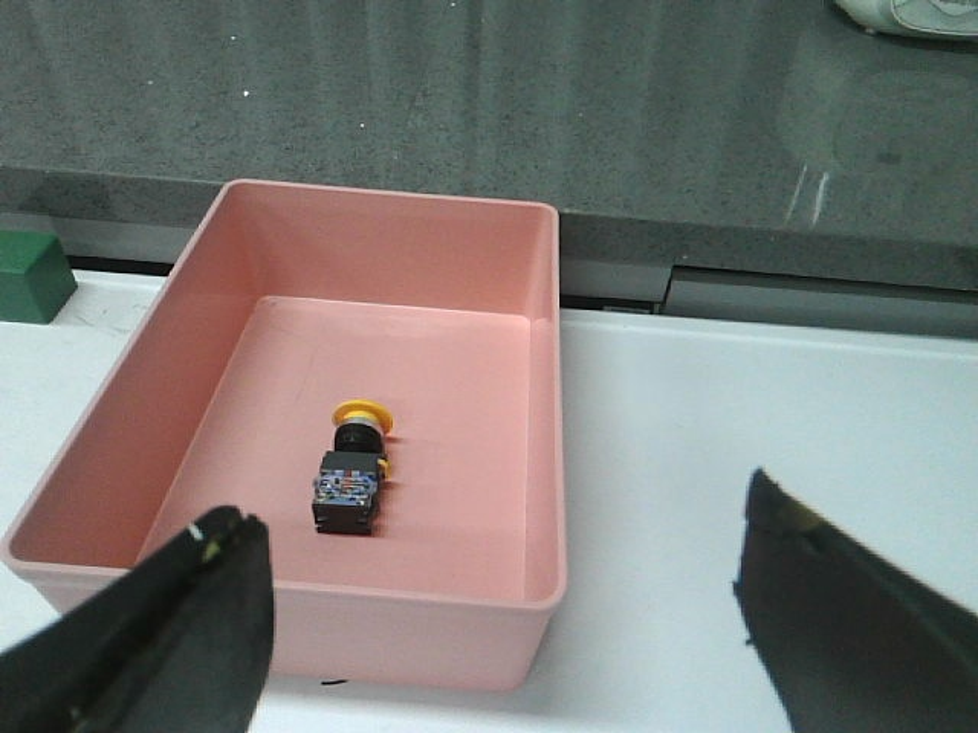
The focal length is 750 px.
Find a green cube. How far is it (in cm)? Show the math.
Location: (38, 283)
Endpoints: (38, 232), (38, 322)
Apparent size = 322 − 232 = 90 px
True size ≈ 6.7 cm
Depth = focal length × true size ÷ apparent size = 750 × 6.7 ÷ 90 = 55.8 cm
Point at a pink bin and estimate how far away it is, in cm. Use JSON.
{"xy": [310, 298], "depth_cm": 59.9}
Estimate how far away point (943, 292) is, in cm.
59.0
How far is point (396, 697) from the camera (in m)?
0.381
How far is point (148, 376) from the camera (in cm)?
43.1
